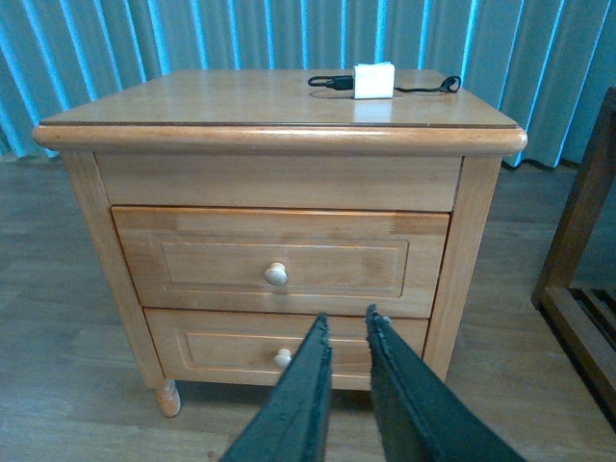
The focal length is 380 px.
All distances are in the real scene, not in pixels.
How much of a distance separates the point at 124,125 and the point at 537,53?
5.087 feet

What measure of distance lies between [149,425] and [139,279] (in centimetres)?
30.7

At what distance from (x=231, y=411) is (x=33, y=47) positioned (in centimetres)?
155.9

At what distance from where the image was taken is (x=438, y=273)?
17.11 inches

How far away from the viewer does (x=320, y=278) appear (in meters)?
0.449

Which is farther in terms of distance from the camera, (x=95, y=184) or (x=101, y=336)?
(x=101, y=336)

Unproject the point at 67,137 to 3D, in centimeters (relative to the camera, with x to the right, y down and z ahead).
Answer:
(-23.6, -9.6, 37.1)

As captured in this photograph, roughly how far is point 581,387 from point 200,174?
2.426 feet

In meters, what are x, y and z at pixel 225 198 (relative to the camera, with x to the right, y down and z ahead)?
(-0.088, -0.039, 0.406)

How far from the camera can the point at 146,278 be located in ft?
1.542

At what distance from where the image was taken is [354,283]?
0.450 m

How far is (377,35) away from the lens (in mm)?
1372

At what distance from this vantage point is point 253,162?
0.379m

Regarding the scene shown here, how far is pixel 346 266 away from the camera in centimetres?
43.7

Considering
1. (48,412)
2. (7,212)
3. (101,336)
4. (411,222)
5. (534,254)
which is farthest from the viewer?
(7,212)

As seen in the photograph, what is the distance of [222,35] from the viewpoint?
1387mm

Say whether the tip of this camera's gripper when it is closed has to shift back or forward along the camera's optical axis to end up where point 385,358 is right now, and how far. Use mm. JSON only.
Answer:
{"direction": "back", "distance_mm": 22}

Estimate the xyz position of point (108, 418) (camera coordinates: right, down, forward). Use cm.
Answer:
(-33.8, 30.8, 64.0)

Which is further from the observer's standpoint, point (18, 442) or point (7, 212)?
point (7, 212)

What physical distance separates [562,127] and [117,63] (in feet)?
5.659

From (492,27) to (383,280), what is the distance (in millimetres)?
1332

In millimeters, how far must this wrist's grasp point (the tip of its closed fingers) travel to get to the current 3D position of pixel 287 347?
439

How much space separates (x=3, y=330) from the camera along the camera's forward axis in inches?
32.46

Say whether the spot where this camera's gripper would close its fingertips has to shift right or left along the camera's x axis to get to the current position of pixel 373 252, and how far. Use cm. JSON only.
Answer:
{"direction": "right", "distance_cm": 6.4}

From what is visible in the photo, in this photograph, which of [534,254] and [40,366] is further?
[534,254]

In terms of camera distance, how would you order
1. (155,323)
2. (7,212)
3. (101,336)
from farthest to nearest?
(7,212) > (101,336) > (155,323)

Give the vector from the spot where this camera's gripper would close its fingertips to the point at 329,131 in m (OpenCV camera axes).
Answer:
(0.011, -0.119, 0.252)
